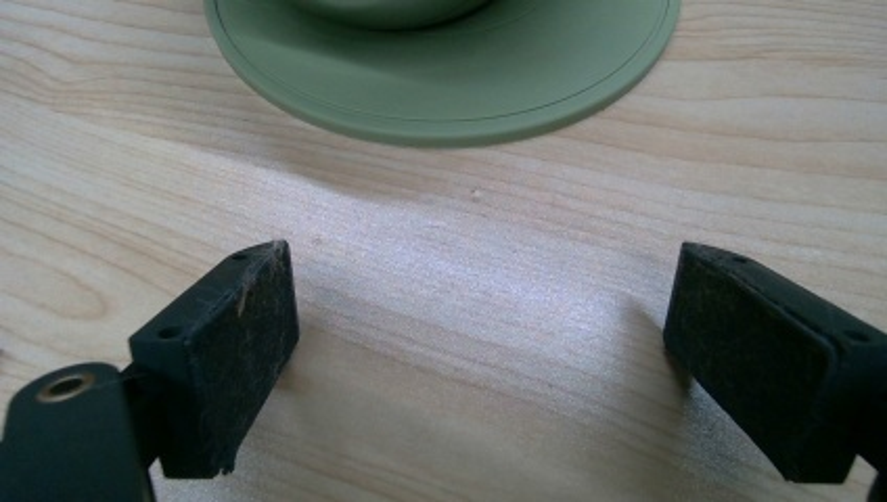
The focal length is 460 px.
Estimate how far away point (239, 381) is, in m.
0.069
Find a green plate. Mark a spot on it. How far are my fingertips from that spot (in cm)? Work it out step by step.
Where the fingertips would meet: at (478, 277), depth: about 11.2 cm
Green plate: at (440, 72), depth: about 13.3 cm
Forward = object depth - fingertip depth = 13.3 - 11.2 = 2.1 cm
Right of the fingertips: about -1.0 cm
Down from the fingertips: about -5.9 cm
Distance = sqrt(forward^2 + right^2 + down^2) = sqrt(2.1^2 + (-1.0)^2 + (-5.9)^2) = 6.3 cm
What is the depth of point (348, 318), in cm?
10.4
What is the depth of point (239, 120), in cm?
13.1
